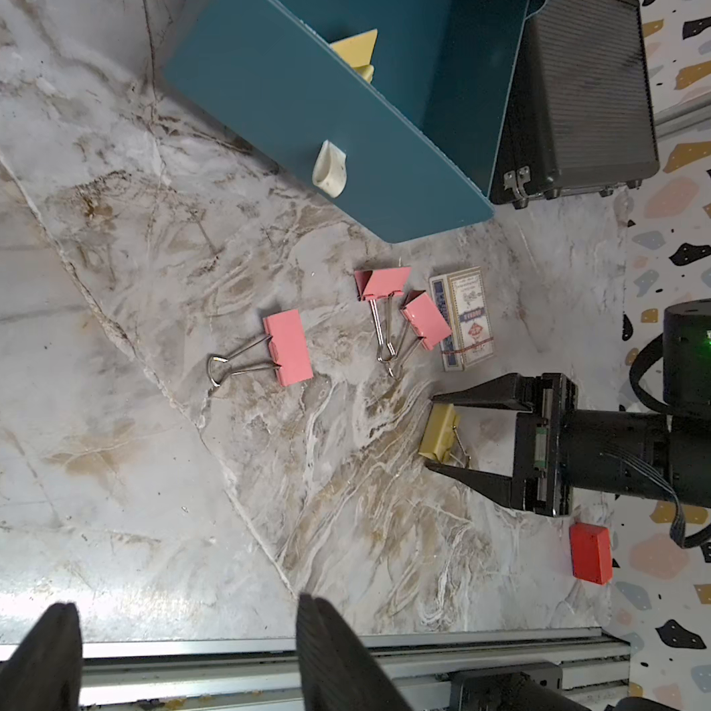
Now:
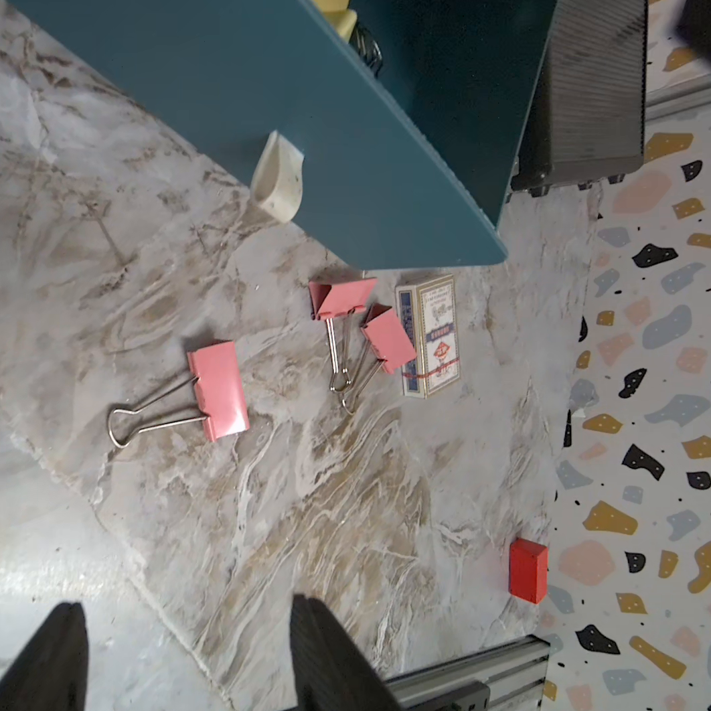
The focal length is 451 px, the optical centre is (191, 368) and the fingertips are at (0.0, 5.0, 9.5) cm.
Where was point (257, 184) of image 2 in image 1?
[316, 174]
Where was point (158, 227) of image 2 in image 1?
[238, 228]
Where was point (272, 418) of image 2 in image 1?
[330, 378]
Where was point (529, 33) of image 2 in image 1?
[501, 68]
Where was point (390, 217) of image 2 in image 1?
[407, 193]
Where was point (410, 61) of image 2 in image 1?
[419, 96]
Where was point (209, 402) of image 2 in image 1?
[281, 356]
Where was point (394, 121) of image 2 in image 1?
[404, 127]
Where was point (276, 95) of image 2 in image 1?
[324, 120]
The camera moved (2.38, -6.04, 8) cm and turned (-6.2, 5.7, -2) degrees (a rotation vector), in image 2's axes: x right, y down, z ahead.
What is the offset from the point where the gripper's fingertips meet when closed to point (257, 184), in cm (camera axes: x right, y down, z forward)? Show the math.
In image 1: (316, 174)
Lens distortion: small, but non-square pixels can throw off triangulation
Depth by eye ≈ 14.7 cm
Right of the camera ≈ 2.1 cm
Down from the camera ≈ -5.6 cm
From the fingertips = (right, down, depth) - fingertips = (2.1, -5.6, 14.7) - (0.0, 5.0, 9.5) = (2.1, -10.6, 5.2) cm
Between the fingers? no
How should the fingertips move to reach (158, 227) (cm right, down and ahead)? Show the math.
In image 1: (238, 228)
Lens distortion: small, but non-square pixels can throw off triangulation
Depth by eye ≈ 24.2 cm
Right of the camera ≈ -1.8 cm
Down from the camera ≈ -7.0 cm
From the fingertips = (right, down, depth) - fingertips = (-1.8, -7.0, 24.2) - (0.0, 5.0, 9.5) = (-1.8, -12.0, 14.7) cm
Between the fingers? no
